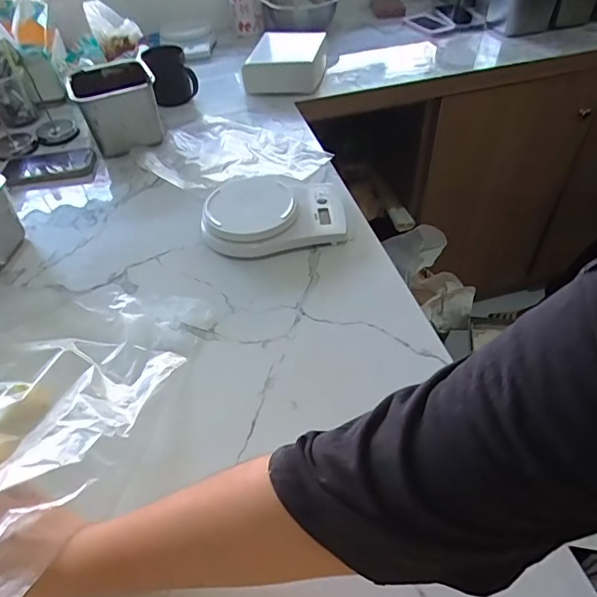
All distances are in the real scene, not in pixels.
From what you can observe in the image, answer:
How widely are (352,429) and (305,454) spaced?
0.031 metres

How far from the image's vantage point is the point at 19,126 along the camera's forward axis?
882 millimetres

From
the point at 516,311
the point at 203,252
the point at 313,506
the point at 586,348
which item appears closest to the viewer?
the point at 586,348

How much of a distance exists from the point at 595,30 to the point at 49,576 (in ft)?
4.562

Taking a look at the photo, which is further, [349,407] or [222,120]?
[222,120]

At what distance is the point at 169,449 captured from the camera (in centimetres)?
40.6

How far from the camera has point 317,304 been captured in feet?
1.719

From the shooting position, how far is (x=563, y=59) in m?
0.977

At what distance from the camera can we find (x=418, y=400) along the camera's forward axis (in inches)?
9.85

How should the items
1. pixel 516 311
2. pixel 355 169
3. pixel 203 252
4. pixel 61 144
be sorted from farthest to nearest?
1. pixel 516 311
2. pixel 355 169
3. pixel 61 144
4. pixel 203 252

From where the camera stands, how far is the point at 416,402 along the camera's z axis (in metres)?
0.250

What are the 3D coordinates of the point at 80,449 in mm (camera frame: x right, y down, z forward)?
(-182, 126, 380)

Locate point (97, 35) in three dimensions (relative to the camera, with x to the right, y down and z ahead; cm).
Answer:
(-41.6, -54.7, 94.8)

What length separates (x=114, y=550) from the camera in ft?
0.994

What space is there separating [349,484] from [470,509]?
0.201 ft

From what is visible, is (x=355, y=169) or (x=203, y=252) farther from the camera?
(x=355, y=169)

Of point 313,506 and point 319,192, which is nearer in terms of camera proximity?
point 313,506

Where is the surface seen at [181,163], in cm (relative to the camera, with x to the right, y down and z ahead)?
(-19.5, -22.6, 76.0)

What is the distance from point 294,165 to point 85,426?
50.2 cm

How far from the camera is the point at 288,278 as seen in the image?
1.840 ft

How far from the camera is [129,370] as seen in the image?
47.9 cm

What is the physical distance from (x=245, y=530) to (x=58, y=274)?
46.0 cm

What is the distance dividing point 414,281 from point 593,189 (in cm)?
60.5
